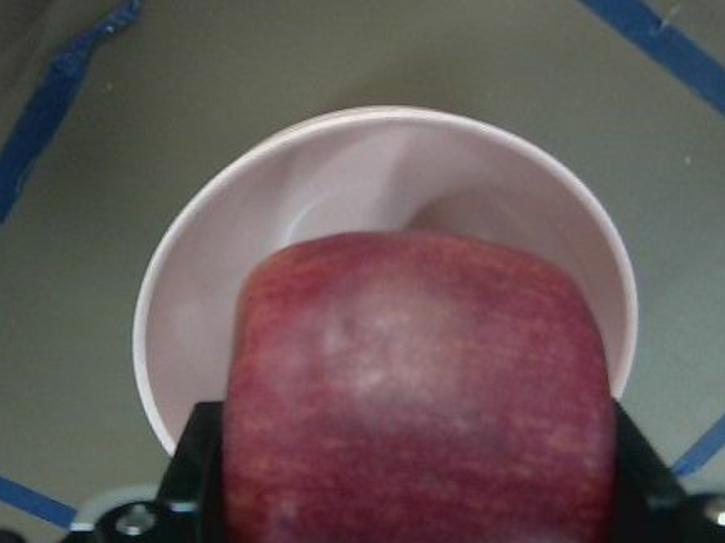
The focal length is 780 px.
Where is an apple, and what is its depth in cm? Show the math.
Pixel: (420, 413)
Opposite edges: (224, 438), (613, 438)
Size in the image = 613 - 224 = 389 px
True size ~ 6.3 cm
Distance from the camera = focal length * true size / size in the image = 780 * 6.3 / 389 = 12.6 cm
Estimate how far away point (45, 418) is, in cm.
25.4
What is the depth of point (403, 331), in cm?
12.1
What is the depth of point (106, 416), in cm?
25.5
